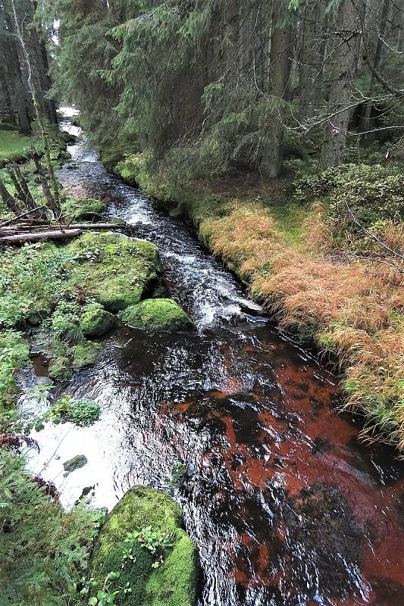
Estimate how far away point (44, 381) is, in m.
5.363
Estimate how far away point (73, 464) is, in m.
4.203
